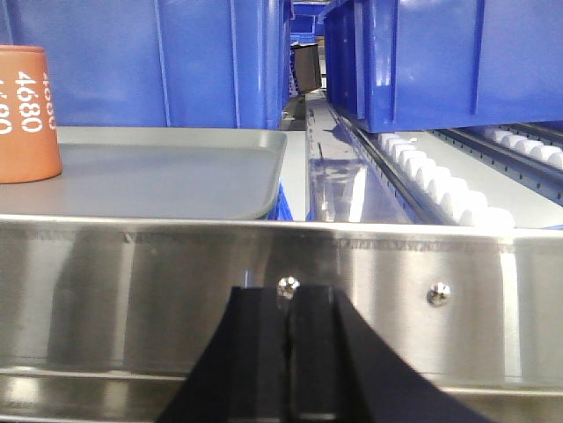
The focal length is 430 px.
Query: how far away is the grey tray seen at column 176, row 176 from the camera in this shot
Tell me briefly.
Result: Close to 31.6 cm.
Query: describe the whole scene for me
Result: A shiny metal frame with bolts runs across the front, with a flat grey tray and an orange cylinder on the left. Rows of white rollers run back along the right side. Large blue plastic bins stand behind.
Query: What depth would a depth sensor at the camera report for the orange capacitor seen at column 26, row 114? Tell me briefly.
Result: Close to 26.8 cm.
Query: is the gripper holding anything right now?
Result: No, the dark blurry shape at the bottom doesn't appear to be holding anything.
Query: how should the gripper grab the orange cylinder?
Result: gently around its sides
